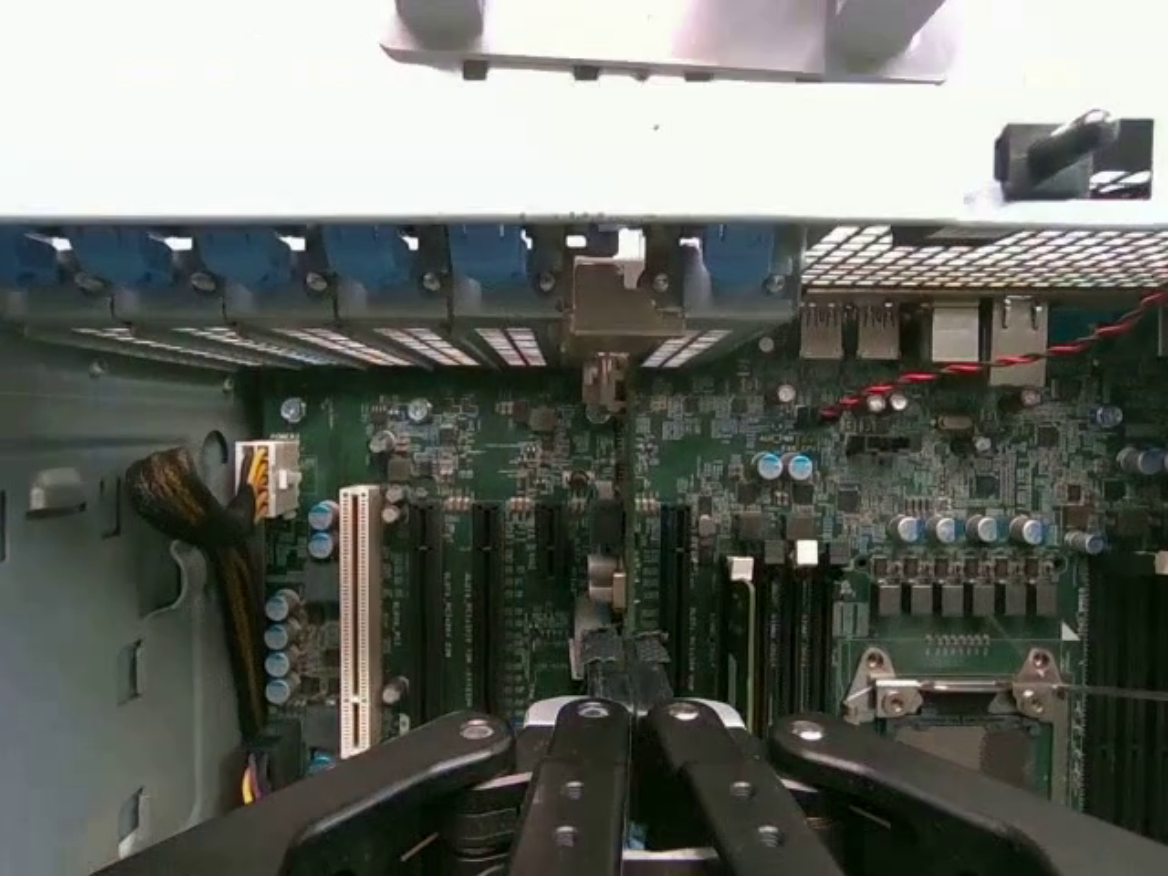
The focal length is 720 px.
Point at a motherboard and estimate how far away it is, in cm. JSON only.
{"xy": [882, 564], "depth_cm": 23.8}
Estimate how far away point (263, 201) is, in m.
0.086
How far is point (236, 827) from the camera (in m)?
0.080
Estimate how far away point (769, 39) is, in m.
0.249
